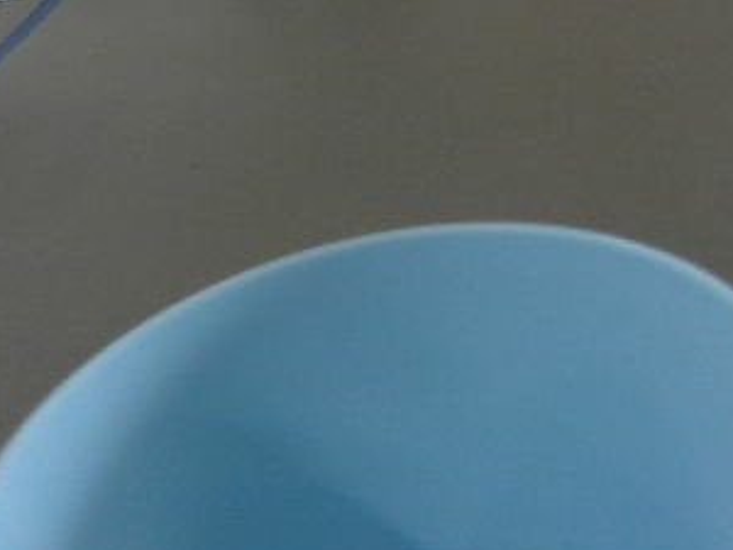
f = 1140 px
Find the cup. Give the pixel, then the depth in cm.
(404, 509), 14.4 cm
